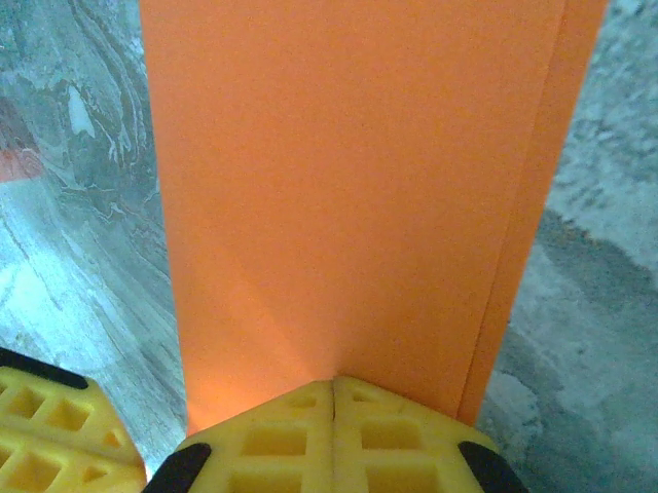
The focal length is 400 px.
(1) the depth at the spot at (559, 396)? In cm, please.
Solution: 6.0 centimetres
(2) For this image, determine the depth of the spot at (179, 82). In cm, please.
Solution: 10.1 centimetres
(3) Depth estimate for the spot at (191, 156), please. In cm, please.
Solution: 10.7 centimetres
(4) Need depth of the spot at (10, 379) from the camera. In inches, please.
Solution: 5.0 inches
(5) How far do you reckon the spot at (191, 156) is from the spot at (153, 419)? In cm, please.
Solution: 15.0 centimetres
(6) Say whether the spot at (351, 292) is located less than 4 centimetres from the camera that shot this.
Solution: No
